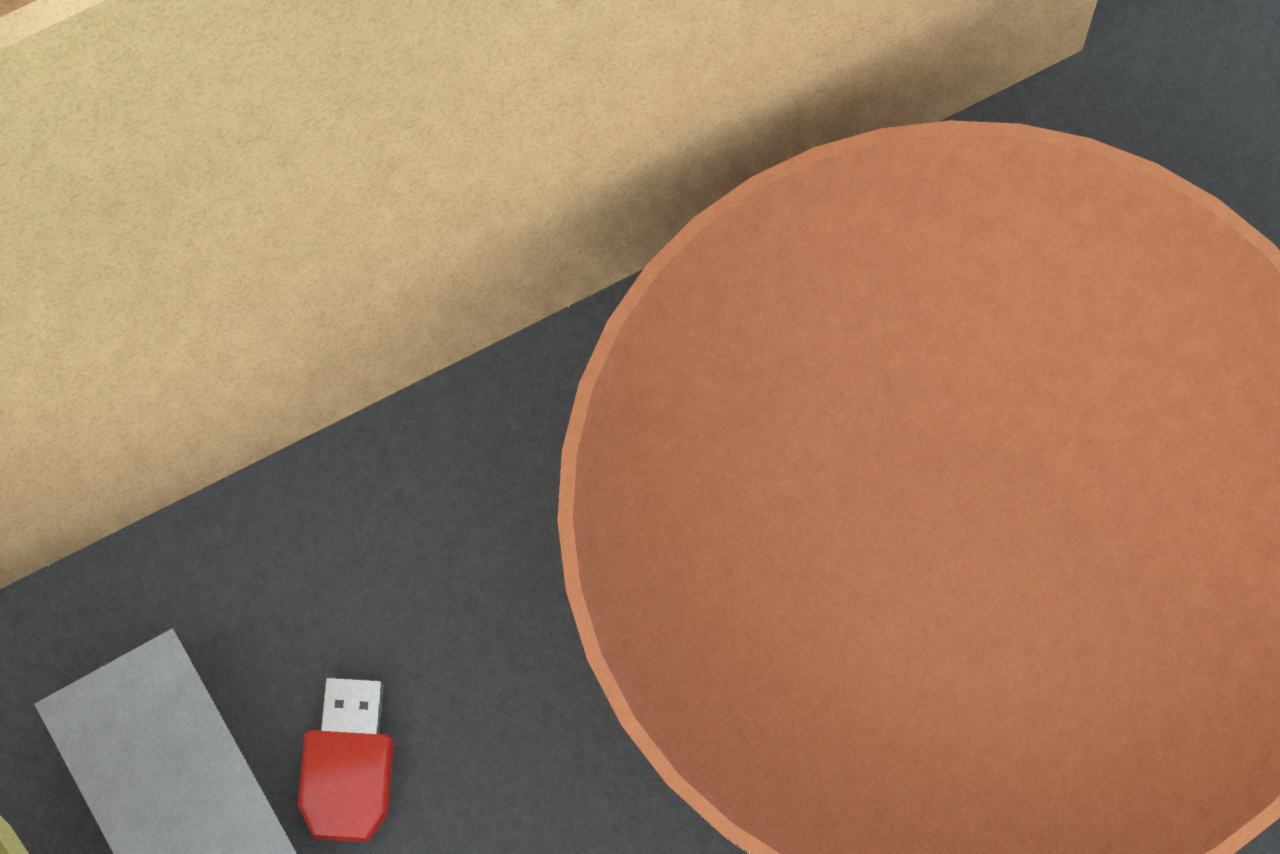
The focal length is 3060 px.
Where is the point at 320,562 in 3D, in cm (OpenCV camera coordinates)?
(-7.0, 3.0, 66.6)

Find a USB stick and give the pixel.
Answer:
(347, 764)

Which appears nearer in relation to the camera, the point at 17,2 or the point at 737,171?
the point at 737,171

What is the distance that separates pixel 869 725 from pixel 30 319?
20.4 centimetres

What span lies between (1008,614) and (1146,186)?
3.81 inches

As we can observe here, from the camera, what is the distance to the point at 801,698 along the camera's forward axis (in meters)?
0.650

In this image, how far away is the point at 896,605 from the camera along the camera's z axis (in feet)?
2.159

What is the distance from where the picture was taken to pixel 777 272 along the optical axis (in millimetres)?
653

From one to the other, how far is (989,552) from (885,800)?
0.061 metres

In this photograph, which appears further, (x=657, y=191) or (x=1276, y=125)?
(x=1276, y=125)

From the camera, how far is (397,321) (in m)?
0.641

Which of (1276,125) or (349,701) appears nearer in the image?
(349,701)

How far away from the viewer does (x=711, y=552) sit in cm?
65.5

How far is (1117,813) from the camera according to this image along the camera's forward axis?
0.628m

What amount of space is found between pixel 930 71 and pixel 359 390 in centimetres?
14.3

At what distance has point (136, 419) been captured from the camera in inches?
24.32

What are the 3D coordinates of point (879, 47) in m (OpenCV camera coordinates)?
(0.050, -0.080, 0.641)

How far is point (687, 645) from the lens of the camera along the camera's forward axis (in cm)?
64.1
